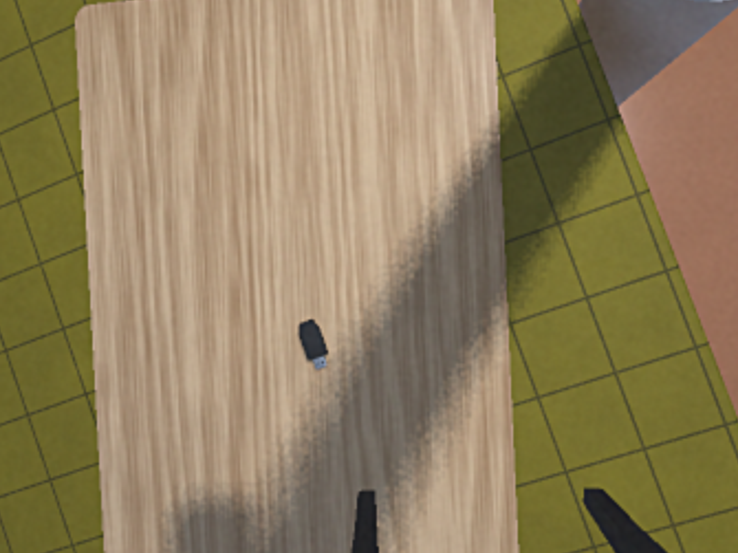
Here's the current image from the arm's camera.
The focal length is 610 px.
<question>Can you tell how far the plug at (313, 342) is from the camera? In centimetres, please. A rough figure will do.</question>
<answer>38 centimetres</answer>
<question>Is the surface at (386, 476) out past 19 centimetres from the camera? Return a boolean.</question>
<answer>true</answer>
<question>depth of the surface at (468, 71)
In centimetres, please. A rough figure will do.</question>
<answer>36 centimetres</answer>
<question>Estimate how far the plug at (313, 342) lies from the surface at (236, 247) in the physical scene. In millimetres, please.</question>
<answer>79 millimetres</answer>
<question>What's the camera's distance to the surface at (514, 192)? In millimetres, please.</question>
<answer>364 millimetres</answer>
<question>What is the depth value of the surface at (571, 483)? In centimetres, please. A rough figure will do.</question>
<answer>37 centimetres</answer>
